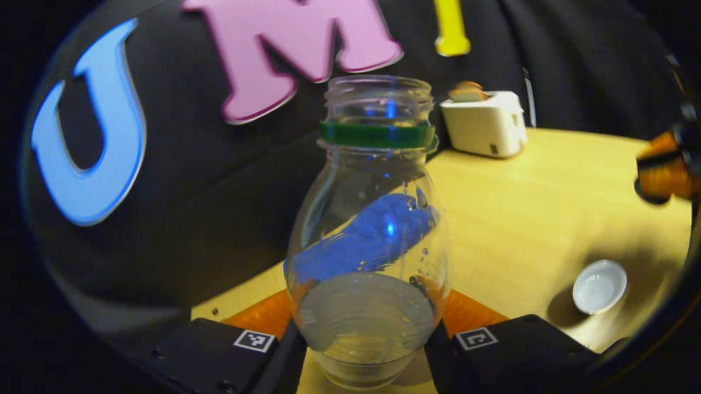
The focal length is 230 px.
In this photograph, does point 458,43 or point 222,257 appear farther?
point 458,43

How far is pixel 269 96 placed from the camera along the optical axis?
276mm

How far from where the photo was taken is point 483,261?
0.870 feet

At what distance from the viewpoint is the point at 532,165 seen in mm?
373

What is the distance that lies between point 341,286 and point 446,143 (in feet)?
1.977

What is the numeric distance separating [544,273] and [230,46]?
0.529 m

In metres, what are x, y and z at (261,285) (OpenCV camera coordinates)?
(-0.177, 0.202, 0.396)

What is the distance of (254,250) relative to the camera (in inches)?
14.93

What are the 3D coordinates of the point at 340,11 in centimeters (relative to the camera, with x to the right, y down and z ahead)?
(-2.4, -33.7, 25.0)

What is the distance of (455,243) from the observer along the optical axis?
317 mm

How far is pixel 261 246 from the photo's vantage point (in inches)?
15.10

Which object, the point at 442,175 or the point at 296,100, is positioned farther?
the point at 442,175

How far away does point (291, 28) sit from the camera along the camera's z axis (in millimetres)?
235

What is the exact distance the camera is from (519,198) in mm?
325

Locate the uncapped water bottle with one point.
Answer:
[369,230]

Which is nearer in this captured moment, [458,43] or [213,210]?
[213,210]

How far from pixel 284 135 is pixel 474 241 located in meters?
0.337

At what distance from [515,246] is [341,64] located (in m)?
0.410
